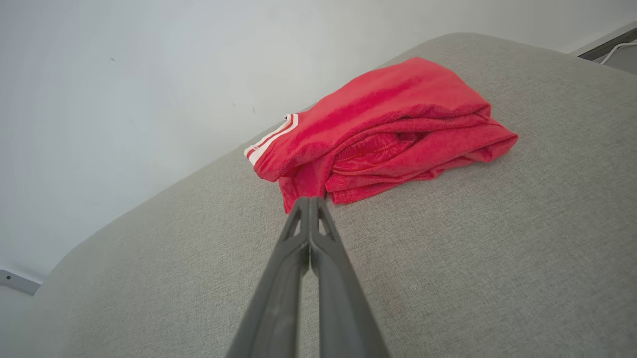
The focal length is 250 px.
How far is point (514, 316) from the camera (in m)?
0.135
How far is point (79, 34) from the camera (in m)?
0.446
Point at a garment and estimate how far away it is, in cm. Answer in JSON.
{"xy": [387, 130], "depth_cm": 19.8}
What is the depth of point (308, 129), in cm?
21.7
